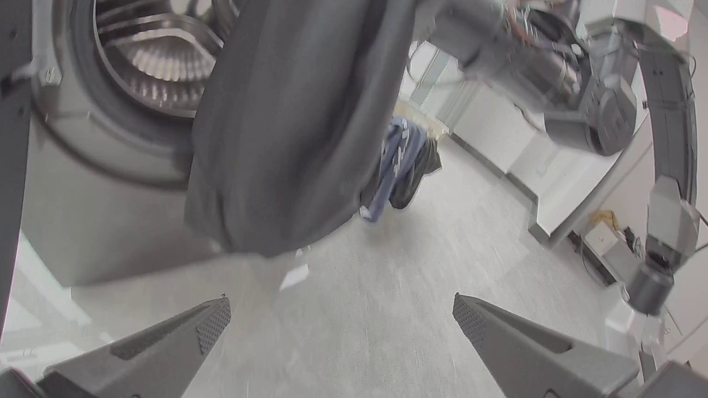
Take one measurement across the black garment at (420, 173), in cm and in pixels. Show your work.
True size ≈ 25.6 cm
Opposite edges: (397, 208), (437, 148)
Size in the image = √((437 - 397)² + (208 - 148)²) = 72 px
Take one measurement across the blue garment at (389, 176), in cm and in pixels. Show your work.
True size ≈ 31.3 cm
Opposite edges: (371, 222), (412, 122)
Size in the image = √((412 - 371)² + (222 - 122)²) = 108 px
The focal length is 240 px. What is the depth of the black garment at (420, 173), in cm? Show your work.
Distance from the camera = focal length · true size / size in the image = 240 · 25.6 / 72 = 85.3 cm
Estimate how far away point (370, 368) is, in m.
0.437
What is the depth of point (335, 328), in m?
0.487
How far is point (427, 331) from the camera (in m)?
0.560
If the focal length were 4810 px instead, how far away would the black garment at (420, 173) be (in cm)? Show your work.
Distance from the camera = focal length · true size / size in the image = 4810 · 25.6 / 72 = 1710.2 cm
